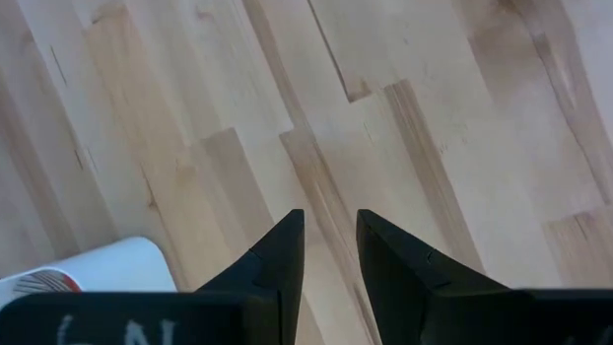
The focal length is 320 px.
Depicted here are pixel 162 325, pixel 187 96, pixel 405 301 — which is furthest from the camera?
pixel 187 96

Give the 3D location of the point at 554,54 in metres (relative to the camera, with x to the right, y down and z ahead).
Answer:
(0.160, -0.076, 0.205)

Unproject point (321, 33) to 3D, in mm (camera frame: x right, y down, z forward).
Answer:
(11, -99, 229)

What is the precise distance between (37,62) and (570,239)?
17.04 inches

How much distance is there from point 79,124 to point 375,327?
0.963 ft

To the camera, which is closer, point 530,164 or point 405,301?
point 405,301

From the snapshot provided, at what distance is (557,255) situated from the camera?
217mm

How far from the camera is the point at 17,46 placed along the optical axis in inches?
10.74

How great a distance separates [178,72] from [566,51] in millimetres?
270

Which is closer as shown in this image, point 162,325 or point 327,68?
point 162,325

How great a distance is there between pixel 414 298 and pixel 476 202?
0.183 metres

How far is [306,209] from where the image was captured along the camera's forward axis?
0.801ft

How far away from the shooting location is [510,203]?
0.719ft

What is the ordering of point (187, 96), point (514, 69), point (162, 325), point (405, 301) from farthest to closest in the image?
point (187, 96), point (514, 69), point (405, 301), point (162, 325)

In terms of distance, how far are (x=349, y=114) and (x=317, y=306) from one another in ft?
0.487

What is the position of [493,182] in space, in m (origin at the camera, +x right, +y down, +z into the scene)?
(0.128, 0.007, 0.220)

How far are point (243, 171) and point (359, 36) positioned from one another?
12.9cm

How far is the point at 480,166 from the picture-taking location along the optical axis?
0.722 ft

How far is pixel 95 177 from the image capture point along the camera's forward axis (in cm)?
27.3

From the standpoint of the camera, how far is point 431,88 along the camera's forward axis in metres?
0.220

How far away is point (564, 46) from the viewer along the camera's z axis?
204 mm

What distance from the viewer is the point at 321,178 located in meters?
0.240
